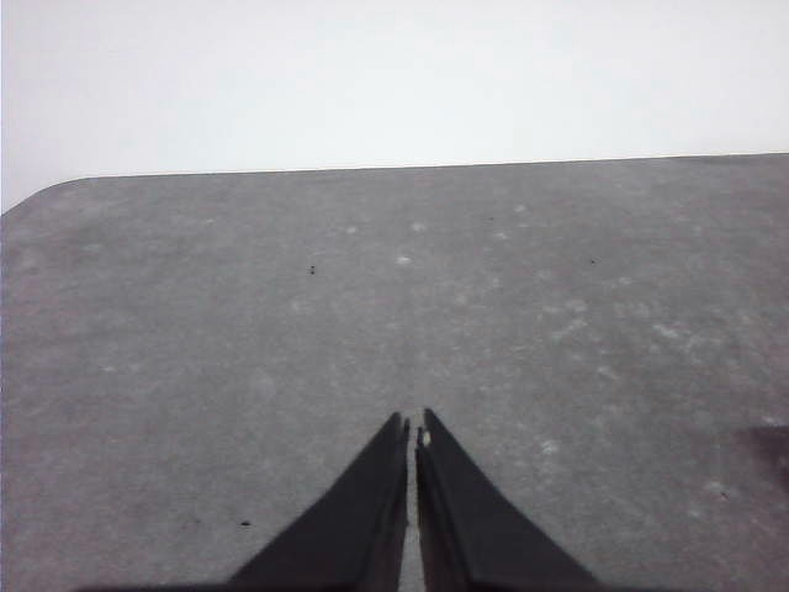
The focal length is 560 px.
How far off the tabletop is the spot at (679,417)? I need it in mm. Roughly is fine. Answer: 0
